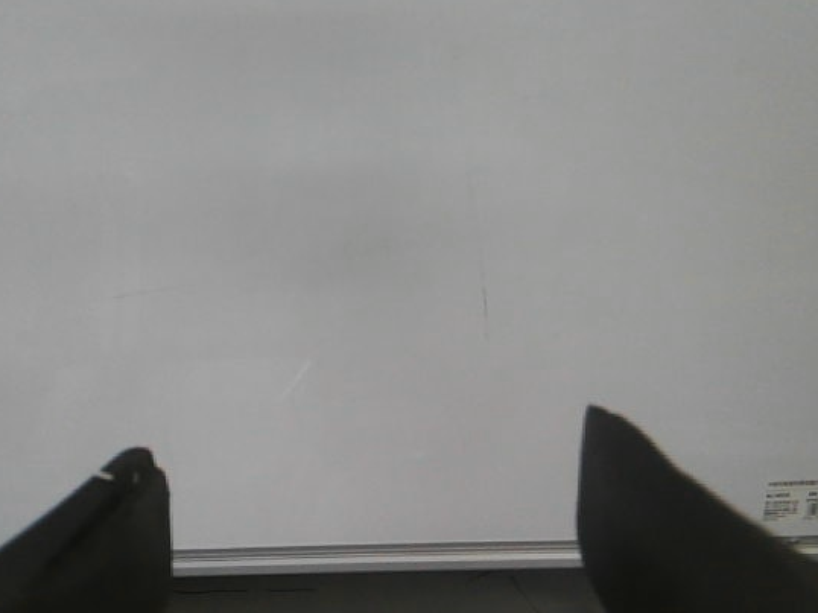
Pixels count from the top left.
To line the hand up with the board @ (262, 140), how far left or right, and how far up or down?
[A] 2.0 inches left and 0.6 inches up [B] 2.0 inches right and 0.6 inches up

A

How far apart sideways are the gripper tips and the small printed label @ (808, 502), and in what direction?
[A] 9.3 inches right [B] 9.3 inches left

A

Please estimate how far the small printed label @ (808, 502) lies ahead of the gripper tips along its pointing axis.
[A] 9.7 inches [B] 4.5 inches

A

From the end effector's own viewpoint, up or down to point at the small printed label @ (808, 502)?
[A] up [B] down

B

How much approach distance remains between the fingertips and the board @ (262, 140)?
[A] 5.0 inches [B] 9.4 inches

B

